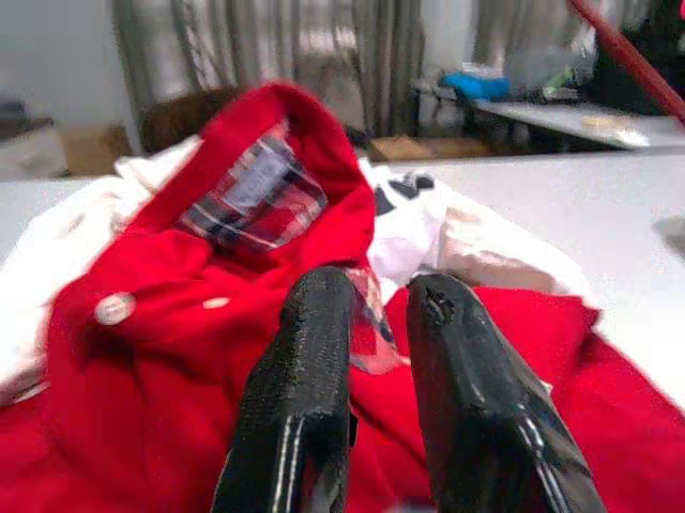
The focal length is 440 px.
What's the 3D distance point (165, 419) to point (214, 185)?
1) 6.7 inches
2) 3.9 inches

1

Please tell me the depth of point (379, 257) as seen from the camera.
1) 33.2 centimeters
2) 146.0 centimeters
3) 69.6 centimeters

1

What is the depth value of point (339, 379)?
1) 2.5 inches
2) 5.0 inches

1

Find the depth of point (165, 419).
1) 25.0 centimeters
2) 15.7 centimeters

2

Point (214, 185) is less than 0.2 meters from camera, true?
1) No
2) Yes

1

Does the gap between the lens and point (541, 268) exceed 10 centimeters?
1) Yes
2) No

1

